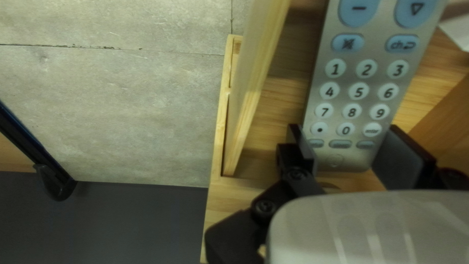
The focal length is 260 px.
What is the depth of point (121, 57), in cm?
28.1
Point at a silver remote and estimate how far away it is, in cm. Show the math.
Location: (359, 105)
Edges: (313, 70), (406, 90)
Size in pixels = √((406 - 313)² + (90 - 70)²) = 95 px
Real size ≈ 4.8 cm
Depth = focal length · real size / size in pixels = 260 · 4.8 / 95 = 13.1 cm
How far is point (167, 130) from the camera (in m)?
0.376
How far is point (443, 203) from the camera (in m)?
0.078
